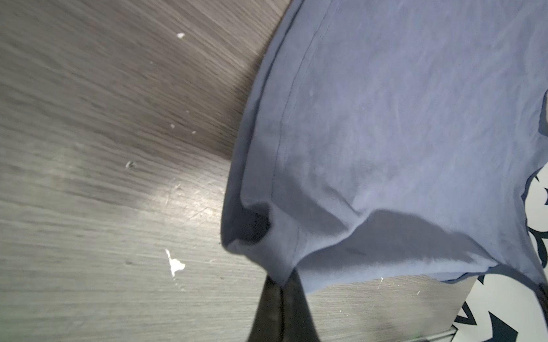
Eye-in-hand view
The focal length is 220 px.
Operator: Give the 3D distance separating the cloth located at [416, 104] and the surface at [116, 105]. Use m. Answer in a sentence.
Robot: It comes to 0.212 metres.
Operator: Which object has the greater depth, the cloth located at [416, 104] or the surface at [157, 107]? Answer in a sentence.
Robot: The cloth located at [416, 104] is deeper.
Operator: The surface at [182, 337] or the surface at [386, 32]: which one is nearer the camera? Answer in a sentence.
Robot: Pretty sure it's the surface at [386, 32].
